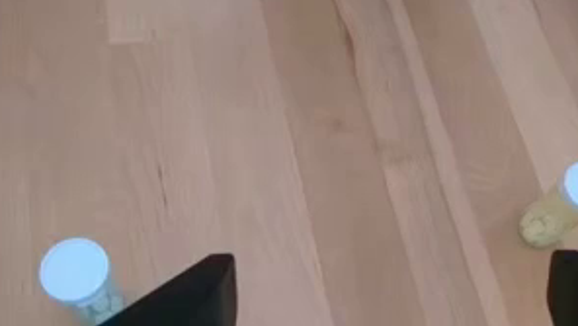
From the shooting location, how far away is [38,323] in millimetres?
311

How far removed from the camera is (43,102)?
0.364 metres

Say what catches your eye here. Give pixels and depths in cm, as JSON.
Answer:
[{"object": "small pale bottle", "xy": [575, 203], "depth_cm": 29.8}]

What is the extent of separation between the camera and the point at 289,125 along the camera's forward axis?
0.372m

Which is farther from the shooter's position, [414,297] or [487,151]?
[487,151]

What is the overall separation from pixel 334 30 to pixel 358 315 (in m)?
0.184

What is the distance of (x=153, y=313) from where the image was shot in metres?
0.080

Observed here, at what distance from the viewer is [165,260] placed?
0.329 metres

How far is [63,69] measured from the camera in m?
0.375

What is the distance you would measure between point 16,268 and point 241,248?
11.0 centimetres

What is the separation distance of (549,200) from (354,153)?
0.113m

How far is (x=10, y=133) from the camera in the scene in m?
0.354

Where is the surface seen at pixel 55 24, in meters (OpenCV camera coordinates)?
(-0.138, -0.082, 0.389)

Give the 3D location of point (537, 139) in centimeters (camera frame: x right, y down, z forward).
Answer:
(15.8, -1.5, 38.3)

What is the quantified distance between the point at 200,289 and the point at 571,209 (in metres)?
0.267

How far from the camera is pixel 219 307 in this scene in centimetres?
9.1

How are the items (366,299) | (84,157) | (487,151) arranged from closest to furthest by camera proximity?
(366,299) → (84,157) → (487,151)

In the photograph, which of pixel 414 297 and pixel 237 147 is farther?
pixel 237 147
